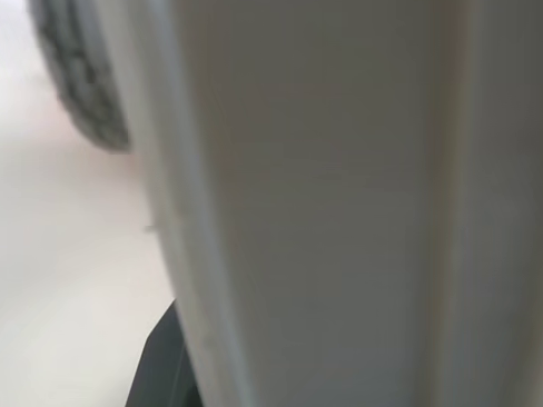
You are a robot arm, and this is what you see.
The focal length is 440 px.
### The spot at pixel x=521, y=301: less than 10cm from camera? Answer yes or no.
yes

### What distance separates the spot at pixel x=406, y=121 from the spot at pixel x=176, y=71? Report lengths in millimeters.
It's about 25mm.

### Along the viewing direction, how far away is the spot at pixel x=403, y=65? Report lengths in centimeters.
That's 4.5cm.

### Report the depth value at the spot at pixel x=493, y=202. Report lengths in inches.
I'd say 2.0in.

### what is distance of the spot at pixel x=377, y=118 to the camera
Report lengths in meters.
It's 0.047m away.

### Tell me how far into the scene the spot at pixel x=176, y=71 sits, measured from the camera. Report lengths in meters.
Depth: 0.046m.

